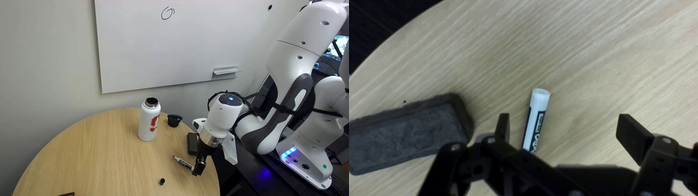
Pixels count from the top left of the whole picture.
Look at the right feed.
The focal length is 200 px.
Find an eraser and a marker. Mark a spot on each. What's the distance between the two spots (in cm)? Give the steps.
Eraser: pixel (406, 136), depth ~ 18.6 cm
Marker: pixel (537, 117), depth ~ 20.1 cm
Difference across the image ~ 12.3 cm
Depth difference = 20.1 - 18.6 = 1.5 cm
Total distance = sqrt(difference across the image**2 + depth difference**2) = sqrt(12.3**2 + 1.5**2) = 12.4 cm
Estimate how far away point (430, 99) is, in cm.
19.7
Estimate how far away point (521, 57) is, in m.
0.197
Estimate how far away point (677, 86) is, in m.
0.222
